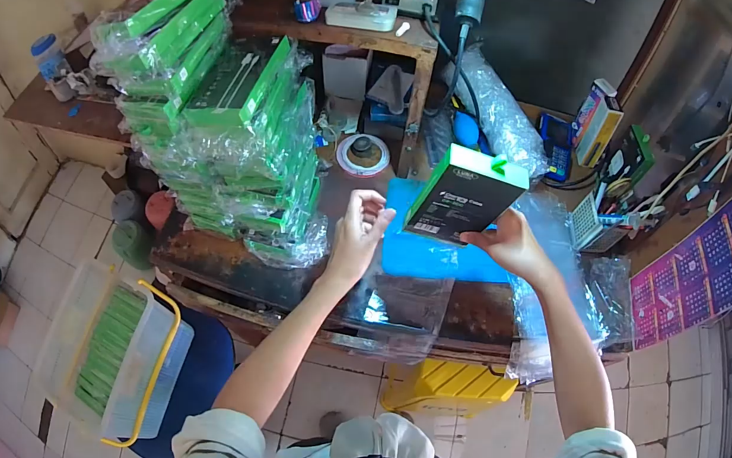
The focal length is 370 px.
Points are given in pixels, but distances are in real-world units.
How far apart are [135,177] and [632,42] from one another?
1.703 meters

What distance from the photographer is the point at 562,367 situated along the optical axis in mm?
354

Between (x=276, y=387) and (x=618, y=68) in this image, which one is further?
(x=618, y=68)

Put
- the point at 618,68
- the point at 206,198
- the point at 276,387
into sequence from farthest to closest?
the point at 618,68, the point at 206,198, the point at 276,387

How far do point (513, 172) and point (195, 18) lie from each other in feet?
1.377

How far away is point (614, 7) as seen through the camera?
1.732 feet

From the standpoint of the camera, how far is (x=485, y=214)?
15.91 inches

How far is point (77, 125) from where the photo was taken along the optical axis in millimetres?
739

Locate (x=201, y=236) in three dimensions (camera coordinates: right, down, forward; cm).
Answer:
(-29.8, 2.1, 61.6)

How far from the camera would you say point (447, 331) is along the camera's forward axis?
562mm

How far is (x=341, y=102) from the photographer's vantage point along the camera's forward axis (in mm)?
774

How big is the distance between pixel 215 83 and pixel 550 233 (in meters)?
0.633

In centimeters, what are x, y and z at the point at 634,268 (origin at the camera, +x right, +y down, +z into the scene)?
(53.3, 10.2, 58.3)

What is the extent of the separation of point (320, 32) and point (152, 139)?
28.0 centimetres

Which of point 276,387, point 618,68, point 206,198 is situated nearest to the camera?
point 276,387

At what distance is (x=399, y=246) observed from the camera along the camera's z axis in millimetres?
621

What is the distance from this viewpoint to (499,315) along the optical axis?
0.579 meters

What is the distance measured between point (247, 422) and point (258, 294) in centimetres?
28.7

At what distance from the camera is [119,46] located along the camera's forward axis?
0.293 metres

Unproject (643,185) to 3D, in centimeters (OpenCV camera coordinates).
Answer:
(76.4, -8.8, 78.6)

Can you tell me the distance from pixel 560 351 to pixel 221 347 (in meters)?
0.774
